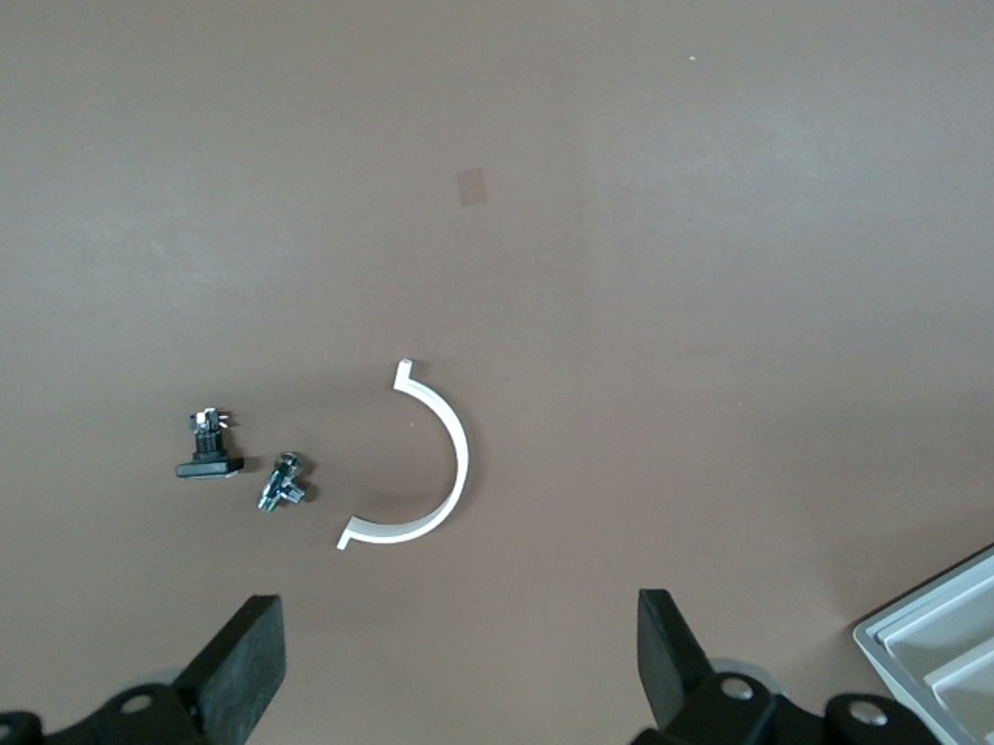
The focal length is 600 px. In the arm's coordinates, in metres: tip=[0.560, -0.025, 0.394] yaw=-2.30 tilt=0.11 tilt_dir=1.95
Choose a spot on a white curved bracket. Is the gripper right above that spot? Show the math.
White curved bracket: pixel (367, 531)
Where the gripper would land: (511, 367)
Gap right in the picture ≈ -0.140 m
Gap up in the picture ≈ -0.154 m
Picture right, in the arm's axes = (cos(yaw), sin(yaw)) = (cos(-2.30), sin(-2.30)) = (-0.666, -0.746)
Picture up, in the arm's axes = (-sin(yaw), cos(yaw)) = (0.746, -0.666)
Move = gap right * picture right + gap up * picture up = -0.140 * (-0.666, -0.746) + (-0.154) * (0.746, -0.666) = (-0.022, 0.207) m
Target = tip + move = (0.560, -0.025) + (-0.022, 0.207) = (0.538, 0.182) m
Distance to move = sqrt((-0.022)^2 + 0.207^2) = 0.208 m
Lined up (within 0.02 m)? 0.208 >= 0.02, so no
